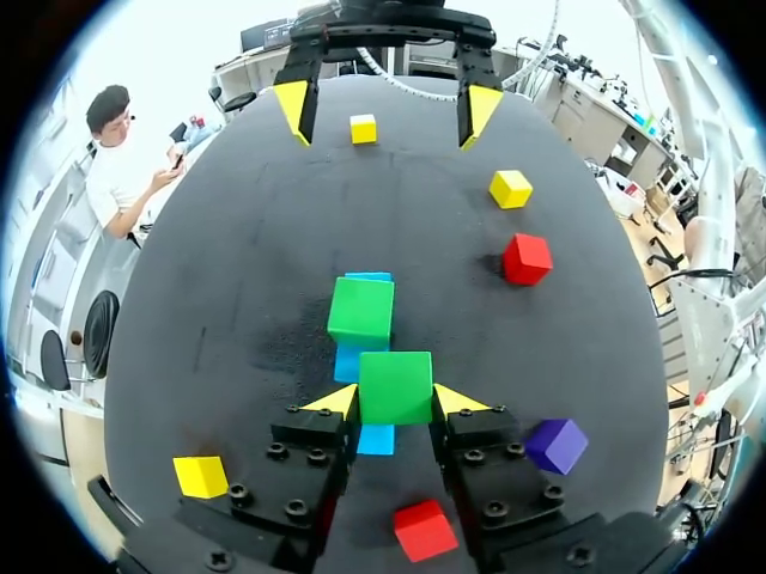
Estimate depth: the held green cube. A rough figure will do. Reply in plain English.

Approximately 10 centimetres.

To grasp the held green cube, what opening width is needed? A rough figure will do. Reply in plain English.

I'd estimate 3 centimetres.

